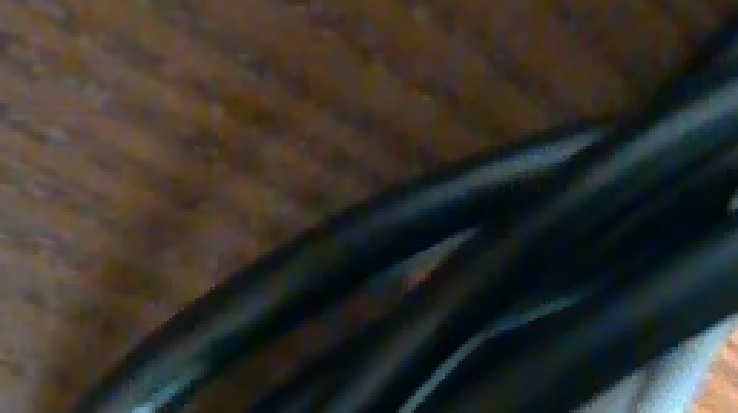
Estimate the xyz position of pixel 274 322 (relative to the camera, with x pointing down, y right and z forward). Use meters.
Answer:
(0.008, -0.006, 0.063)

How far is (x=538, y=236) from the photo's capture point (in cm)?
6.3

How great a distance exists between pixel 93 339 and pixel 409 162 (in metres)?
0.024

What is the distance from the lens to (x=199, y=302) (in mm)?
64

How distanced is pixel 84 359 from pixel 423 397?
23mm

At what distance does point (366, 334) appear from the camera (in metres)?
0.066

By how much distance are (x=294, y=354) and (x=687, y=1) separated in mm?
38

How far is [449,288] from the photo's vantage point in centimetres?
6.3

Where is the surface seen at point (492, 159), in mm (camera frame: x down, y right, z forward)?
(-3, 8, 64)

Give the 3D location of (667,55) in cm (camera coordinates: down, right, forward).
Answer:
(-1.1, 2.2, 6.9)

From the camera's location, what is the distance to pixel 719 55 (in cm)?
6.9

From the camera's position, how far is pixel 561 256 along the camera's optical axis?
0.063 m

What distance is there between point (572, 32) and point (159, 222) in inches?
1.19

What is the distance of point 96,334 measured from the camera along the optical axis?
6.2 centimetres

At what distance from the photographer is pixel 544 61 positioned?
0.065 metres

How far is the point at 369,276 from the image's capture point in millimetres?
64
